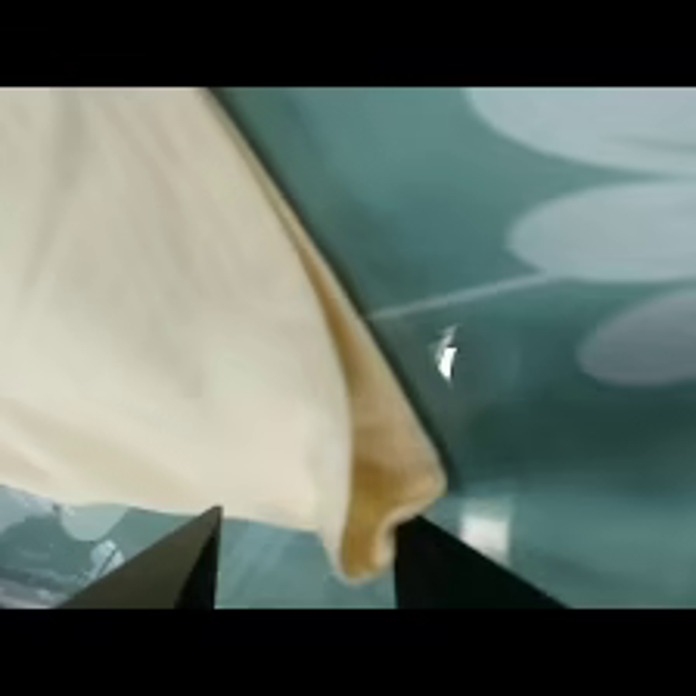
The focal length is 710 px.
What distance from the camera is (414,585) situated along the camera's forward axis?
17.3 cm

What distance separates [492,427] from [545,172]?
0.212 feet

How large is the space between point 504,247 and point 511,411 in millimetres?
43

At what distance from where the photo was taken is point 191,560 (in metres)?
0.155

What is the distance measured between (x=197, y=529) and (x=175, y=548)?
1.4 centimetres

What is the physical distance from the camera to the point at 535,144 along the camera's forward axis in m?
0.113

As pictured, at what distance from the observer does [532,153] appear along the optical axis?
0.114 metres

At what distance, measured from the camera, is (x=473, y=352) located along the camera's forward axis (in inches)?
5.87

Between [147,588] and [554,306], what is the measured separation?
0.094 m

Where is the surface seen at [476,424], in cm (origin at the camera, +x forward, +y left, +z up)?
(16.4, -4.0, -0.9)

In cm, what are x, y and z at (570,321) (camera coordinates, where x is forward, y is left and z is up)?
(13.2, -5.0, 1.2)

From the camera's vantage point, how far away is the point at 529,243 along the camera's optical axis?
12.5 cm

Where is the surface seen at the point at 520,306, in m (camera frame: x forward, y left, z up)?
(0.135, -0.041, 0.015)

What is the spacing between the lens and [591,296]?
0.415 feet

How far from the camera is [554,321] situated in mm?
134

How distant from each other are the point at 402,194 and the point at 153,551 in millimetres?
91

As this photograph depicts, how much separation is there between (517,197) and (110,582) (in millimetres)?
104

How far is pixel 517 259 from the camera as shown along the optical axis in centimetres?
12.8
